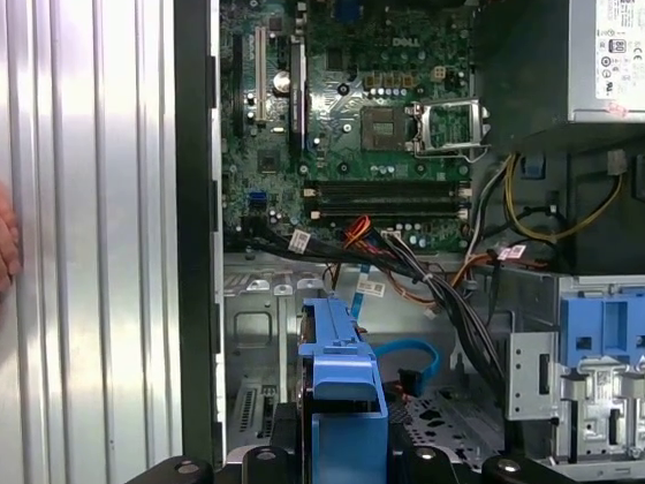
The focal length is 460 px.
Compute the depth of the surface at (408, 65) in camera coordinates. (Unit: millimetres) 442 mm
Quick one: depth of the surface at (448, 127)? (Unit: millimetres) 448 mm
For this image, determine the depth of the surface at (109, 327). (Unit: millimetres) 441 mm
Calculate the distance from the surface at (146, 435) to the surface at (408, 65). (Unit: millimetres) 444 mm
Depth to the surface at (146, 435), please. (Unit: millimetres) 446 mm
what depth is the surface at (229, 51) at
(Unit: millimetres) 422 mm
